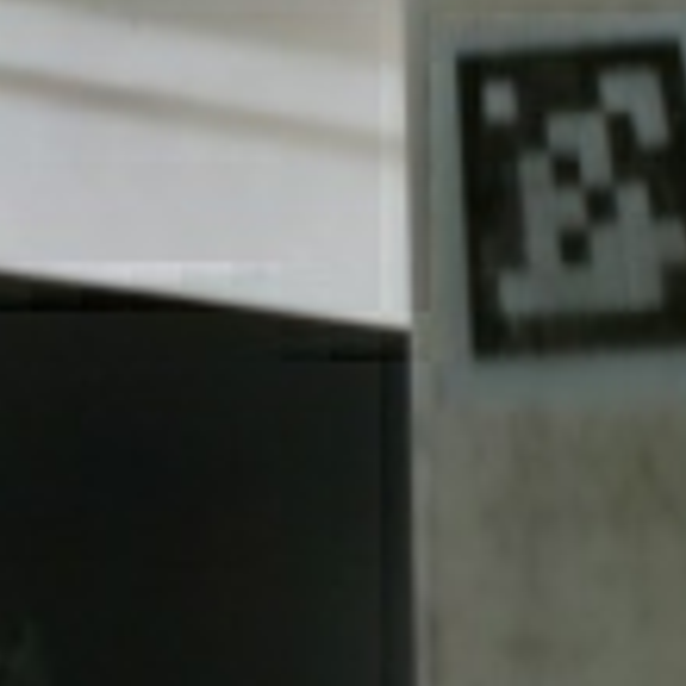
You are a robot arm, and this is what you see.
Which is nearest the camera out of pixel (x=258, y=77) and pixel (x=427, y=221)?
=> pixel (x=427, y=221)
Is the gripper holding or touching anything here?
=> No gripper or held object is visible.
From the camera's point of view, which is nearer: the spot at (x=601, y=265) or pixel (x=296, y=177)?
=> the spot at (x=601, y=265)
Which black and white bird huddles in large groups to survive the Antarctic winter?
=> The emperor penguin
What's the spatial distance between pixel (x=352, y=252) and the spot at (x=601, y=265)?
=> 7.3 centimeters
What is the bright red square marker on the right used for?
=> The square marker on the right is black and pale grey, not bright red.
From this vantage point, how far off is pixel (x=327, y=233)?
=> 14.6 centimeters
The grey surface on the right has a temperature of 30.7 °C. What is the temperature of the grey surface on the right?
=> 30.7 °C
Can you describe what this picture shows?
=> It is a blurry close-up of a grey surface with a blocky square code on it, beside a bright white area above a very dark one.
